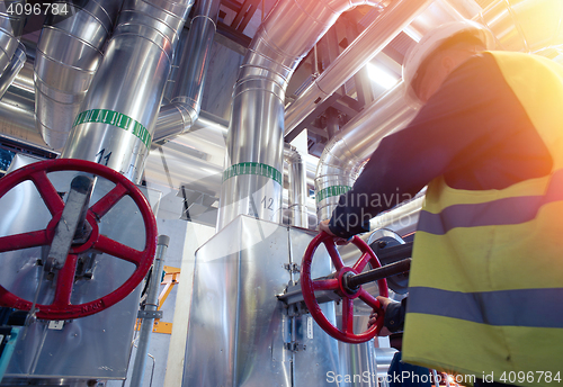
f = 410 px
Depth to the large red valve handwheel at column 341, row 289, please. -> Close to 137.0 cm.
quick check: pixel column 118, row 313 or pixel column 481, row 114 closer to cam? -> Pixel column 481, row 114, by the look of it.
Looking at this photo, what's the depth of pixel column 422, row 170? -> That's 91.2 cm.
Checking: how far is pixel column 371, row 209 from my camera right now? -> Its depth is about 101.1 cm.
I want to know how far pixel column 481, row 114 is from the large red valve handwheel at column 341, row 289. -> About 73.5 cm.
